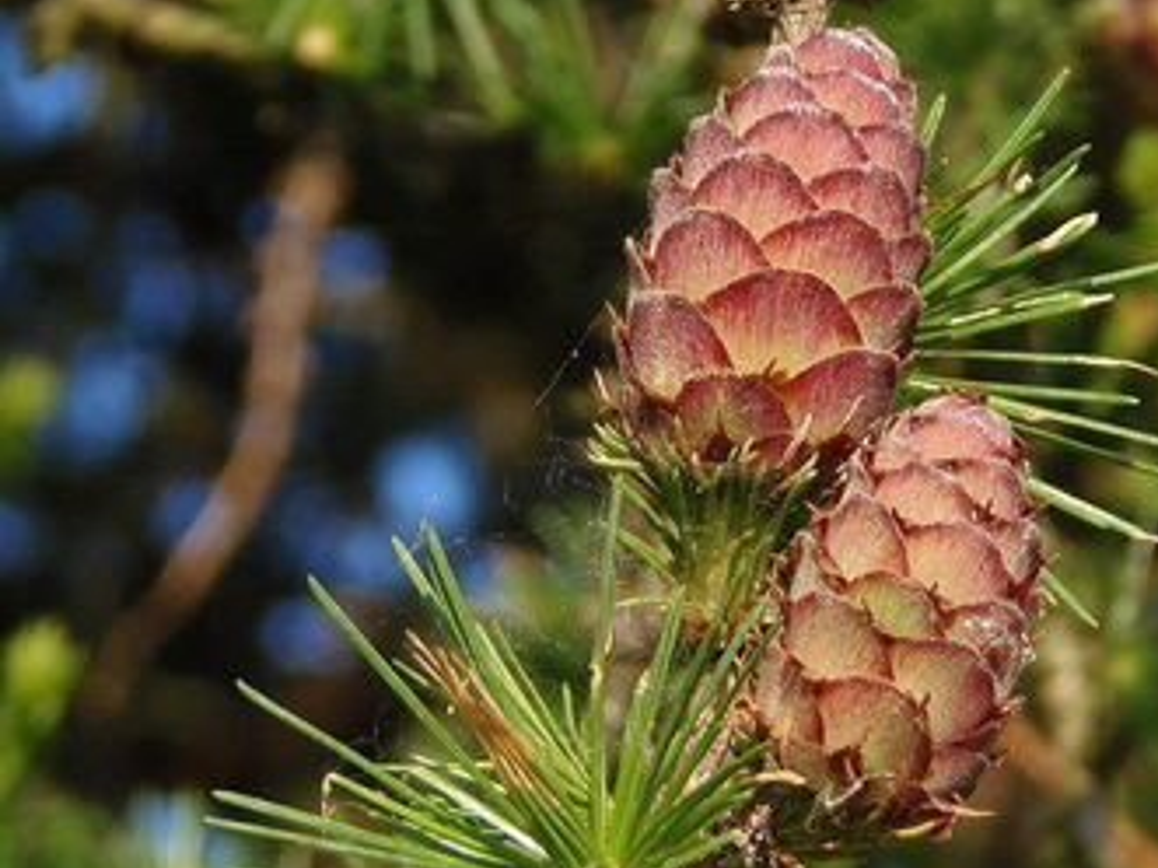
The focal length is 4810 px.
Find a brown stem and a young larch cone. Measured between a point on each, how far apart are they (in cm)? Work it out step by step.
Brown stem: at (257, 428), depth ≈ 51.4 cm
Young larch cone: at (781, 264), depth ≈ 30.3 cm
Difference in the image plane ≈ 5.9 cm
Depth difference = 51.4 − 30.3 = 21.1 cm
Straight-line distance = √(difference in the image plane² + depth difference²) = √(5.9² + 21.1²) = 21.9 cm
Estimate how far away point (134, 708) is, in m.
0.510
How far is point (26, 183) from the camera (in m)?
0.533
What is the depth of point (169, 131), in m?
0.527
